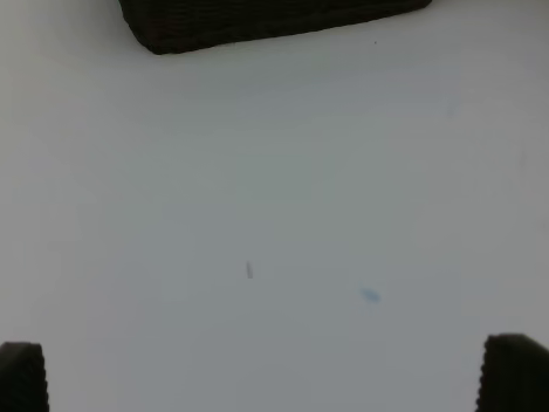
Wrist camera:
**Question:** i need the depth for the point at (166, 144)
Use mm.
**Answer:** 421

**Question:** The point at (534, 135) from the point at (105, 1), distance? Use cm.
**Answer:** 31

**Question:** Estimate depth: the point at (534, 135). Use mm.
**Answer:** 428

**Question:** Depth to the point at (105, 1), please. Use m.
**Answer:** 0.51

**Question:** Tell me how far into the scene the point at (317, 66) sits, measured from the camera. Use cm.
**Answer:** 47

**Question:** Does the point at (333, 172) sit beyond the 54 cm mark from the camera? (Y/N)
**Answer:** N

